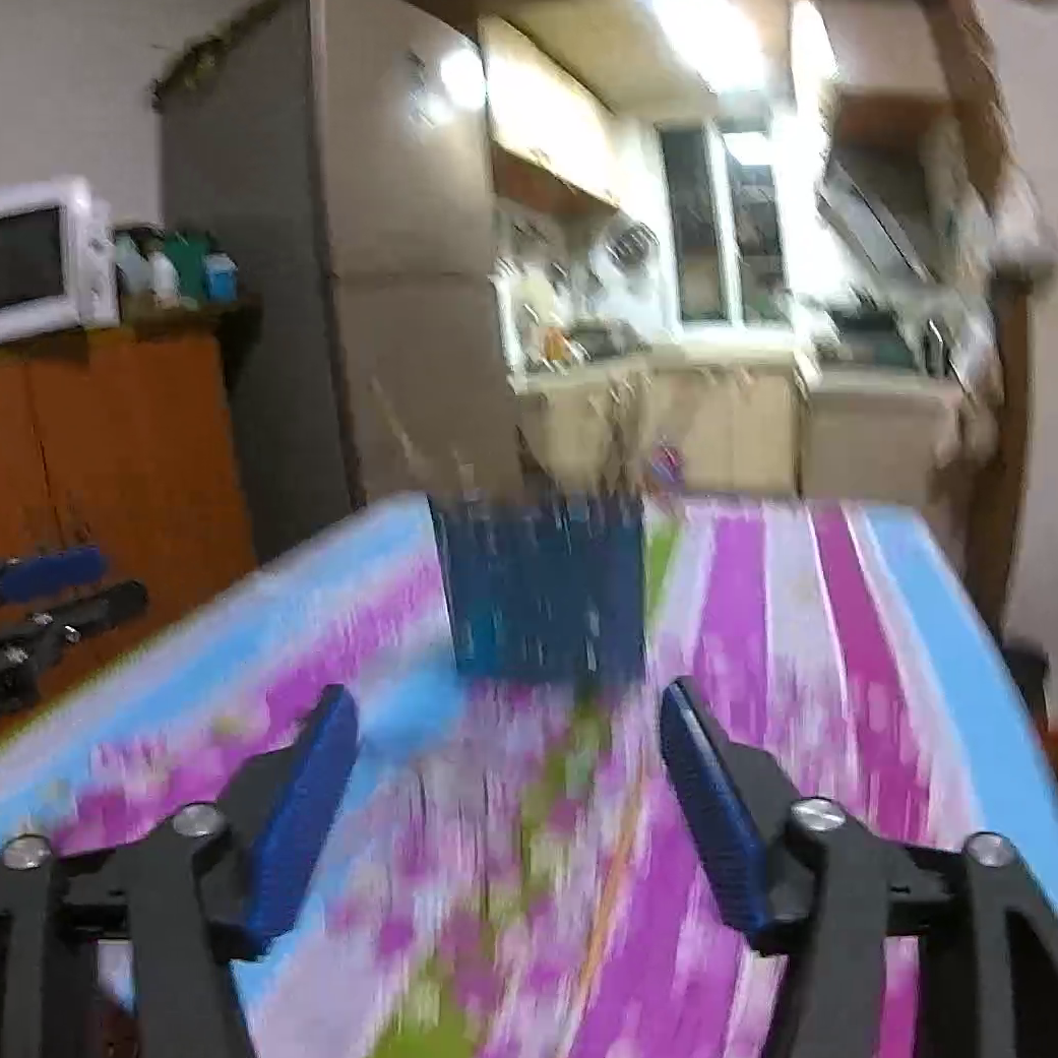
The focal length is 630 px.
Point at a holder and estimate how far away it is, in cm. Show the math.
Location: (542, 594)
Edge pixels: (446, 596), (644, 593)
Size in the image = sqrt((644 - 446)**2 + (596 - 593)**2) = 198 px
Real size ~ 13.6 cm
Distance = focal length * real size / size in the image = 630 * 13.6 / 198 = 43.3 cm
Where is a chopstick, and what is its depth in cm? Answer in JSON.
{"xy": [597, 949], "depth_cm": 23.6}
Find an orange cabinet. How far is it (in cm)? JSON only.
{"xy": [49, 473], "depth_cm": 77.5}
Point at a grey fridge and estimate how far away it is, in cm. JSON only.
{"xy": [355, 228], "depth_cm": 99.9}
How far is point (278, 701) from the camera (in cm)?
46.0
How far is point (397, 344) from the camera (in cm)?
114.0
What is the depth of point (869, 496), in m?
1.557
